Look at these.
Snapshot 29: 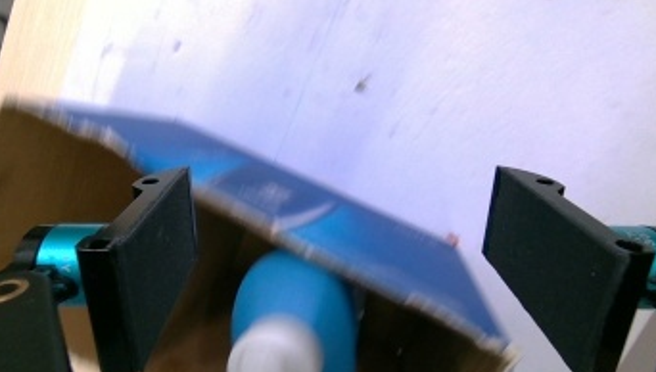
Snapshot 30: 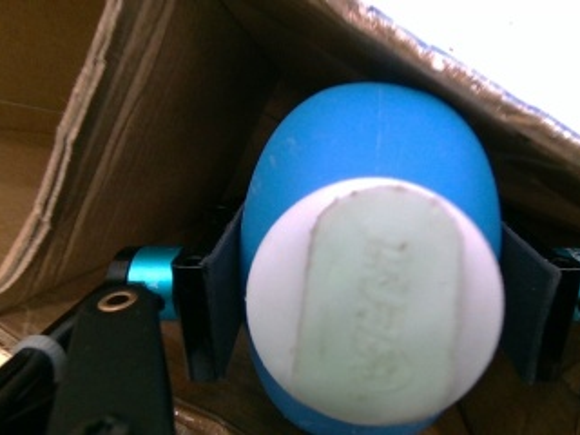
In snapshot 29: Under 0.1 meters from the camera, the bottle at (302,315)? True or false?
false
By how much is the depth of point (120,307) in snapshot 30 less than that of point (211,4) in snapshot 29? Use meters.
0.259 meters
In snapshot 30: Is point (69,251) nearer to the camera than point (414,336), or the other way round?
point (414,336)
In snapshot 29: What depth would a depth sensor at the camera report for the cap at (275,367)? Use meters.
0.143 meters
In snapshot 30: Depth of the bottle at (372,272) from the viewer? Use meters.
0.061 meters
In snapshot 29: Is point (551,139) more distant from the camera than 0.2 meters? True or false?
true
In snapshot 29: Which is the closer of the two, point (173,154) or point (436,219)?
point (173,154)
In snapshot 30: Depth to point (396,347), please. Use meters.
0.063 meters
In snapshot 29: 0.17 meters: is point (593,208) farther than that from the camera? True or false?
true
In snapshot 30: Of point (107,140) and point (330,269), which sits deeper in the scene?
point (107,140)
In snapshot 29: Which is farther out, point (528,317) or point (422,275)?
point (528,317)
